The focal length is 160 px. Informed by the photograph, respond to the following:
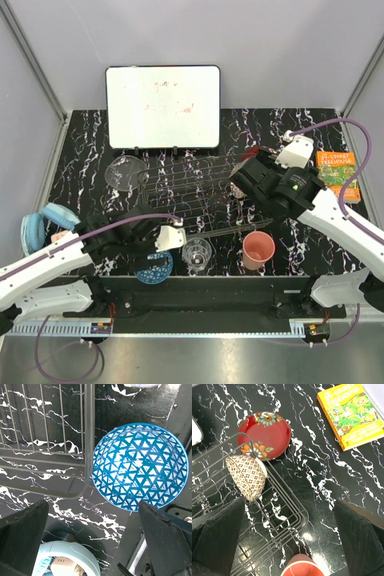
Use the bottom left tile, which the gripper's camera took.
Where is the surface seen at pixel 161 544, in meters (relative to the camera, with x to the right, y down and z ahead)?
(0.041, 0.041, 0.097)

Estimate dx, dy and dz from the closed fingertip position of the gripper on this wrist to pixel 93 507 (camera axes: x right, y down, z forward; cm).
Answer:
(-0.2, 3.3, 15.9)

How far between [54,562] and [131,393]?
363mm

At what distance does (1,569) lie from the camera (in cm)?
7.5

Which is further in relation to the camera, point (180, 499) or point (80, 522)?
point (80, 522)

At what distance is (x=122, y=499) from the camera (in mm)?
228

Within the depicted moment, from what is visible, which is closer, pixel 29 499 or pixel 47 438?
pixel 47 438

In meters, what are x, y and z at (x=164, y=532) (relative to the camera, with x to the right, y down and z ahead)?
(0.041, 0.032, 0.093)

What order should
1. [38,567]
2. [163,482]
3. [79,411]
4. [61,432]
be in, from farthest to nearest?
[38,567]
[61,432]
[79,411]
[163,482]

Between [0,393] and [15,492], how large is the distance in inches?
7.90

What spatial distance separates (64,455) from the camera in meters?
0.28

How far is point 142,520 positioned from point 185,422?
0.15 m

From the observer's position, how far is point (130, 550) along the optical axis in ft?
1.11

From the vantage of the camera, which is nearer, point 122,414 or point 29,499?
point 122,414

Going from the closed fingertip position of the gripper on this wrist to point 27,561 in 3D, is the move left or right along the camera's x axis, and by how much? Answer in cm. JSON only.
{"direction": "left", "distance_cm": 4.3}

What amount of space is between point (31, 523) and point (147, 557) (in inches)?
11.73

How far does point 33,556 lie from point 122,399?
0.696 ft

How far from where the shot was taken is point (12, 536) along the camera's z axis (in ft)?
0.27

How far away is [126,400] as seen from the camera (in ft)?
0.70

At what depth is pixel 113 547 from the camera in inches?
13.40

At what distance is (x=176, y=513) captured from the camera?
10.25 inches

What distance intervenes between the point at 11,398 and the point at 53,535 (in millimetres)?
299

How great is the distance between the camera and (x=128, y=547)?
335 millimetres

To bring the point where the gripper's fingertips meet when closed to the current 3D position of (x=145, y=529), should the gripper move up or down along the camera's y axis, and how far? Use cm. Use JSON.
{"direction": "down", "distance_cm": 2.0}

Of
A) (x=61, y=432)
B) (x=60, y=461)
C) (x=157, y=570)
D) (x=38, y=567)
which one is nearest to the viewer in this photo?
(x=157, y=570)

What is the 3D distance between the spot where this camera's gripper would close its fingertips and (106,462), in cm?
9.7

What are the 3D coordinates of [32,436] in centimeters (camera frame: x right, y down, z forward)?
(-11.3, -7.8, 27.8)
